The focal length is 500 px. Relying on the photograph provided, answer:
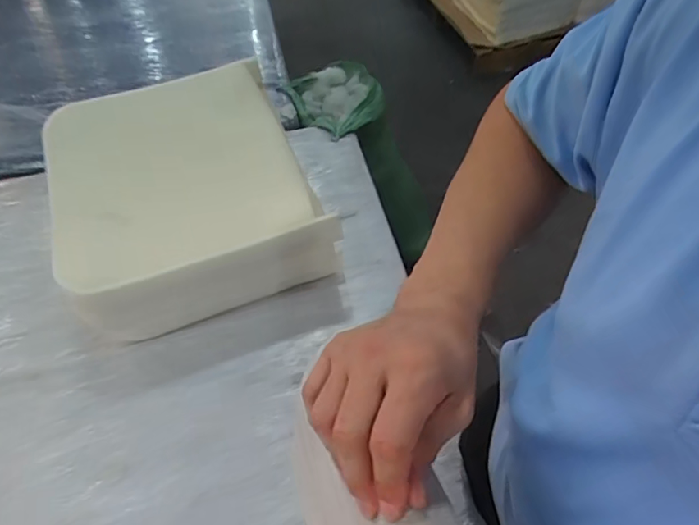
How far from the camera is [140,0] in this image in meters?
1.527

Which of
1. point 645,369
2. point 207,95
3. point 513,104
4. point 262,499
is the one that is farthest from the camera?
point 207,95

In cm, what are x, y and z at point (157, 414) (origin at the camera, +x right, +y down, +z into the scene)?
(-29.5, 23.4, 76.3)

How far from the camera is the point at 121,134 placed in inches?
40.54

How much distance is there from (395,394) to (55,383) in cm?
74.4

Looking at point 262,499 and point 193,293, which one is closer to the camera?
point 262,499

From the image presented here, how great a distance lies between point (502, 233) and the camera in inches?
15.46

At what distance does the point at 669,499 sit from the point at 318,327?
0.674m

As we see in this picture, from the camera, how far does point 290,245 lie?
78.0 centimetres

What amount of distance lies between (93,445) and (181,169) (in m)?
0.643

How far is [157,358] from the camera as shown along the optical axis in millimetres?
820

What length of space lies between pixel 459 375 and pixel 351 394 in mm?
69

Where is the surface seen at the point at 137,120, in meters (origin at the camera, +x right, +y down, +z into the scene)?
(-0.432, -0.290, 1.011)

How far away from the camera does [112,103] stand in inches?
37.58

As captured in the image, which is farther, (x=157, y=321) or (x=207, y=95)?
(x=207, y=95)

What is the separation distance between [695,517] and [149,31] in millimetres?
1648

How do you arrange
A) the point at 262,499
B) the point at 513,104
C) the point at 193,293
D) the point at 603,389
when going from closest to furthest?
the point at 603,389 → the point at 513,104 → the point at 262,499 → the point at 193,293

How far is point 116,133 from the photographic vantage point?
1.024 meters

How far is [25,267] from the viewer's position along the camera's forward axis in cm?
96.4

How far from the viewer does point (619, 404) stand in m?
0.234

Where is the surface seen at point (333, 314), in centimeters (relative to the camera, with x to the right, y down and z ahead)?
(-2.8, 9.2, 87.2)

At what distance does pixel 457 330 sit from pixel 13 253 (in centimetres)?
98.0

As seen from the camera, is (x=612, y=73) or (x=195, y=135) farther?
(x=195, y=135)
